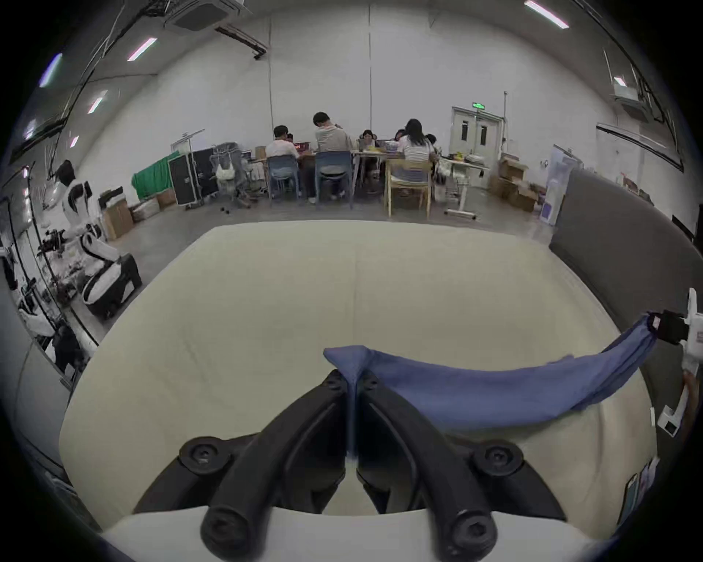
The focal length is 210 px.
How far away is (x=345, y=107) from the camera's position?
12.902 ft

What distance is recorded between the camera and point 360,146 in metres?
3.24

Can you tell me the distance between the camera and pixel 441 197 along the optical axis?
3.08m

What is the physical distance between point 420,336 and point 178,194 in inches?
219.00

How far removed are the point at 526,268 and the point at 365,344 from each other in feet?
2.47

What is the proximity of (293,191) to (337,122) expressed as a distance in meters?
2.48

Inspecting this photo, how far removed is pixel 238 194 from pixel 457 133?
5.37 m

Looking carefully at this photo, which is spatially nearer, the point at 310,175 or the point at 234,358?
the point at 234,358

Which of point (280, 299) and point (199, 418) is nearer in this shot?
point (199, 418)

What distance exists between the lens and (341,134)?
215.0cm

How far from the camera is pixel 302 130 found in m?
4.35

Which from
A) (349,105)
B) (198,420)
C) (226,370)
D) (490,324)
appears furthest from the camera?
(349,105)

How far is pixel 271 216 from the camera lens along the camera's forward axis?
260.4cm

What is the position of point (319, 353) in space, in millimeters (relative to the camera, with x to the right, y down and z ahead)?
(-68, 148, 413)

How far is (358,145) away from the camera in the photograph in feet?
10.70

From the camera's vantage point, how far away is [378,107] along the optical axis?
387.3 cm

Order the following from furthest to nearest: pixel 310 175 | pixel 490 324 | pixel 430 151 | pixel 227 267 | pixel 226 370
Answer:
pixel 310 175 → pixel 430 151 → pixel 227 267 → pixel 490 324 → pixel 226 370

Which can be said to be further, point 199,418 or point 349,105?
point 349,105

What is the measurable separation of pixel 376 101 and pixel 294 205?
361.9cm

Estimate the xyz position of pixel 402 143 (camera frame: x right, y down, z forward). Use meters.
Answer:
(0.608, -1.646, 2.074)

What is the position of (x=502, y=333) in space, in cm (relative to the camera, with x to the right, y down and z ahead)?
(38.1, 12.9, 42.7)

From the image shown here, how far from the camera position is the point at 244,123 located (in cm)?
416.8

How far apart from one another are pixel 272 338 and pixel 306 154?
304.1 centimetres
